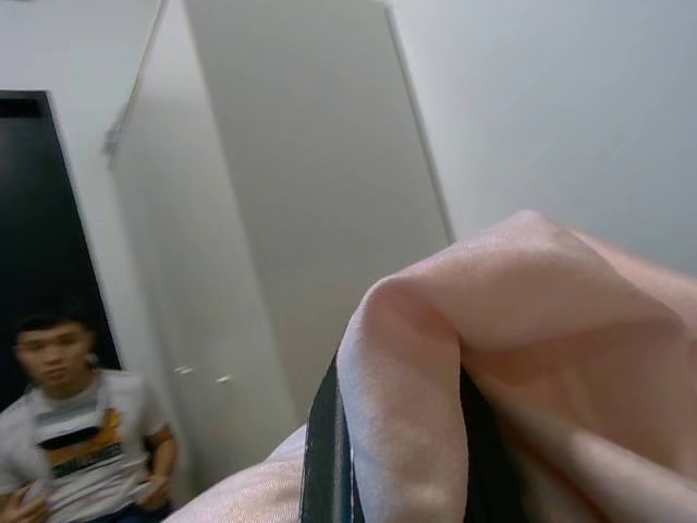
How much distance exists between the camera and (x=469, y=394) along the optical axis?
76 mm

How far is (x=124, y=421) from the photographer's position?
127.9 cm

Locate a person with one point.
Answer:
(76, 435)

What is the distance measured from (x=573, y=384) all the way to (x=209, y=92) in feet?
2.904

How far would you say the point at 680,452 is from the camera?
2.89 inches

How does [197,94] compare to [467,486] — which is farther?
[197,94]

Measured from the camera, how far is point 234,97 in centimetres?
85.8

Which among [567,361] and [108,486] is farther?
[108,486]

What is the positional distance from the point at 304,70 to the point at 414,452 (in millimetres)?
943

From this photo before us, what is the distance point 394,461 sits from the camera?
6.0 centimetres

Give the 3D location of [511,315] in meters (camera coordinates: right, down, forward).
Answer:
(0.028, 0.010, 0.077)

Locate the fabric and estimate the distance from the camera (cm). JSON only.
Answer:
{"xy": [415, 361], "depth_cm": 6.8}

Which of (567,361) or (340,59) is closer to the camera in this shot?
(567,361)

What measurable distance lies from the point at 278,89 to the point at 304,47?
11.2cm

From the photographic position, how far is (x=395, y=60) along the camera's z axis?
38.41 inches

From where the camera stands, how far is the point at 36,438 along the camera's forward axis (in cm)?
117.4

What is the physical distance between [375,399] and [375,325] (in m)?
0.011

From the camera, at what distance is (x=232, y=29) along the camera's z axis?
2.836 ft

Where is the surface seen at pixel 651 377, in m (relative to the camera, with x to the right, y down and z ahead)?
(0.056, 0.022, 0.081)
